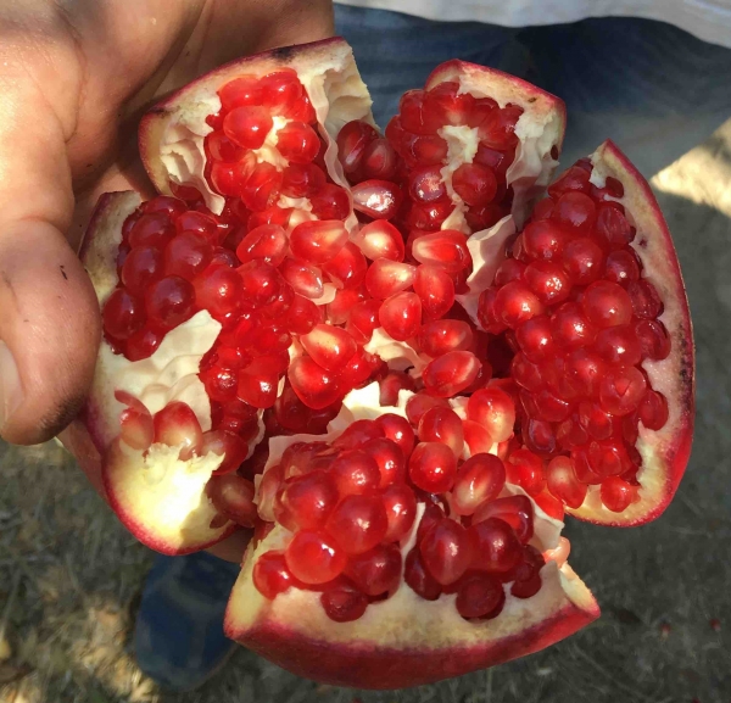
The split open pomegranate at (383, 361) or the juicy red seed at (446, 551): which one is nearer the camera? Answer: the juicy red seed
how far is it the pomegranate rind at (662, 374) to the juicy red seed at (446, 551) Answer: 5.6 centimetres
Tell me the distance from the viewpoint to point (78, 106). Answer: 22.2 centimetres
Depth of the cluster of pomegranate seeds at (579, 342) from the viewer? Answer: 20.7 centimetres
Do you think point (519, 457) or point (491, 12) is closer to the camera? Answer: point (519, 457)
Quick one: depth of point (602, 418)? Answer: 20.8 centimetres
